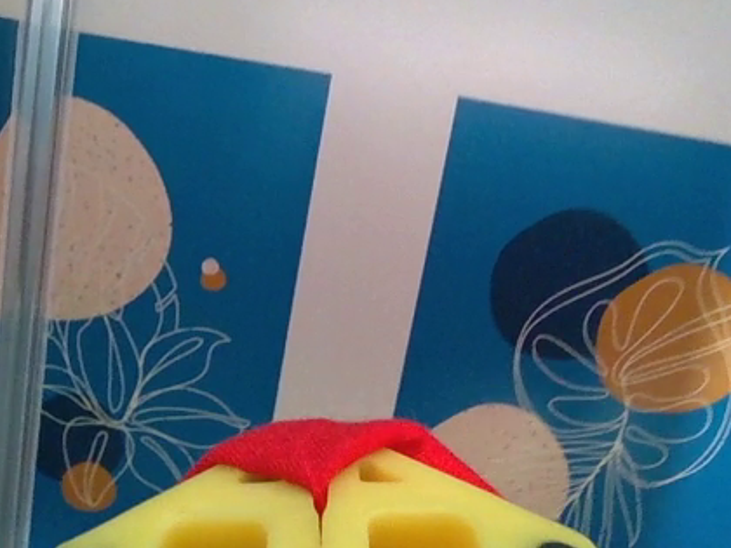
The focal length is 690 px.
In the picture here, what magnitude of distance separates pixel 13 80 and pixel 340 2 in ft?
1.021

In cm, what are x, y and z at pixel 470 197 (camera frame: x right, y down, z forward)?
(10.2, -7.6, 67.7)

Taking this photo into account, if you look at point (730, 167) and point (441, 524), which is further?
point (730, 167)

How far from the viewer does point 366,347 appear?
715mm

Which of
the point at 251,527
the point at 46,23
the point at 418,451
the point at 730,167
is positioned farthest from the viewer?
the point at 730,167

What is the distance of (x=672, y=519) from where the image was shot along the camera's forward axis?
775 millimetres

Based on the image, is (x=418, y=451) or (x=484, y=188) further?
(x=484, y=188)

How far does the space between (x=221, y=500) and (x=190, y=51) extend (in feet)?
2.043

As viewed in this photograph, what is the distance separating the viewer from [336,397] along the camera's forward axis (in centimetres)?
72.8

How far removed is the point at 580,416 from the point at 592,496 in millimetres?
94

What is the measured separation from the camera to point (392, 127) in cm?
65.7

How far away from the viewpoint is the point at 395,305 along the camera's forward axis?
0.704m

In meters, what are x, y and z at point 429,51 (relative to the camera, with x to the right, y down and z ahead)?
(0.060, -0.211, 0.639)

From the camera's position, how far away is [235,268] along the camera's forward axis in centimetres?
68.8

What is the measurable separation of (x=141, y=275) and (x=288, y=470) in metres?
0.644

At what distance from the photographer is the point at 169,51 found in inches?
24.78

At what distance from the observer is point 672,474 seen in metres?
0.761

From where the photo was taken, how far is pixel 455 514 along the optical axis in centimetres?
7.4

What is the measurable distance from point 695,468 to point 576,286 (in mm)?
241

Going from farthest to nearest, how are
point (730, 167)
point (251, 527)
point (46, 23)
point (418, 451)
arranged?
point (730, 167) → point (46, 23) → point (418, 451) → point (251, 527)

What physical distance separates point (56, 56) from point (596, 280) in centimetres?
56.7

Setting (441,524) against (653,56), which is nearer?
(441,524)

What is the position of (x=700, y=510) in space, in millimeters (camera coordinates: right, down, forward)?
(355, 250, 773)
